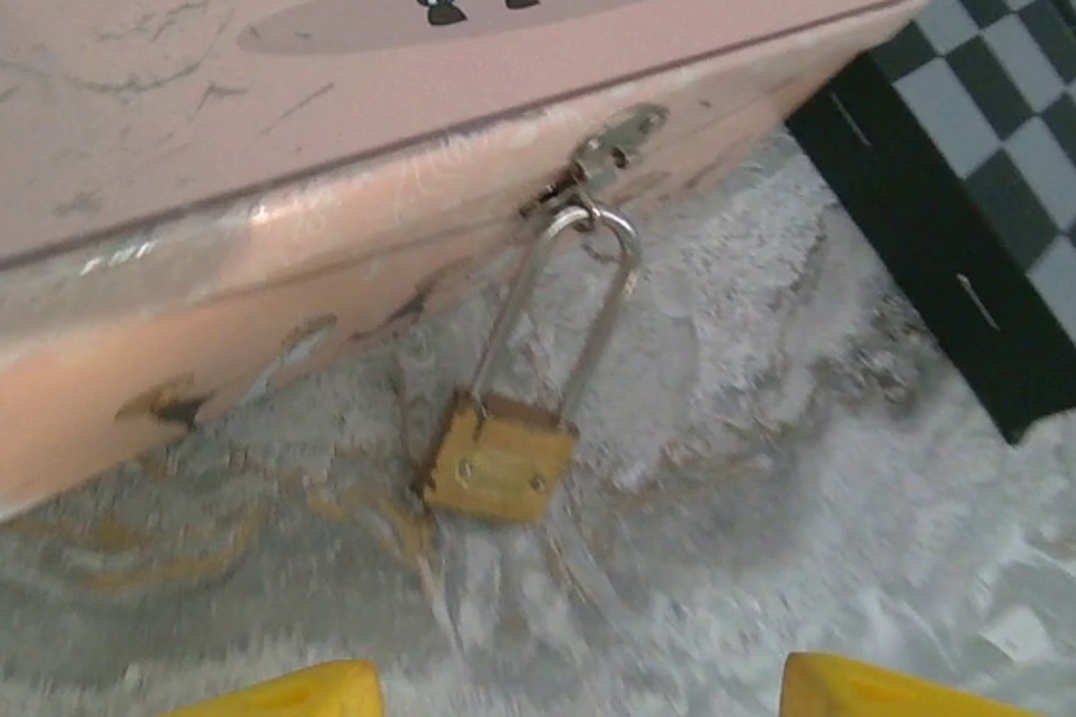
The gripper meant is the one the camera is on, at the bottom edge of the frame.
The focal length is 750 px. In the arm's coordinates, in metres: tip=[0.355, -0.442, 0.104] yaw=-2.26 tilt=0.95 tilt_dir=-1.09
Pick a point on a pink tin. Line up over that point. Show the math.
Pink tin: pixel (236, 207)
Spot straight below the gripper: (400, 713)
Offset right in the picture ≈ -0.048 m
Offset up in the picture ≈ 0.051 m
Picture right, in the arm's axes = (cos(yaw), sin(yaw)) = (cos(-2.26), sin(-2.26)) = (-0.636, -0.772)
Picture up, in the arm's axes = (-sin(yaw), cos(yaw)) = (0.772, -0.636)
Move = offset right · picture right + offset up · picture up = -0.048 · (-0.636, -0.772) + 0.051 · (0.772, -0.636) = (0.070, 0.005) m
New position = tip + move = (0.355, -0.442) + (0.070, 0.005) = (0.425, -0.437) m
Length of the move = √(0.070² + 0.005²) = 0.070 m
Lined up before moving (within 0.02 m)? 0.070 ≥ 0.02, so no
